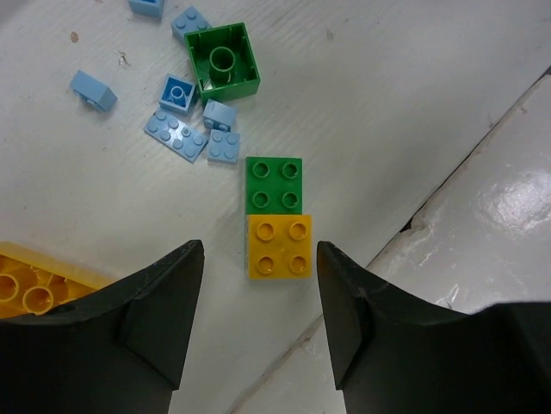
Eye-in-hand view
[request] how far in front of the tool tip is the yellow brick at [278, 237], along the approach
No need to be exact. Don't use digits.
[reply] thirteen millimetres
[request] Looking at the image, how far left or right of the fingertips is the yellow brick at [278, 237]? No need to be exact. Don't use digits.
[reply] right six millimetres
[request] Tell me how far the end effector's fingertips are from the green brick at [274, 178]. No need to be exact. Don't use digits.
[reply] forty-nine millimetres
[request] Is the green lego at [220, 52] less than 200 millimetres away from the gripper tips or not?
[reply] yes
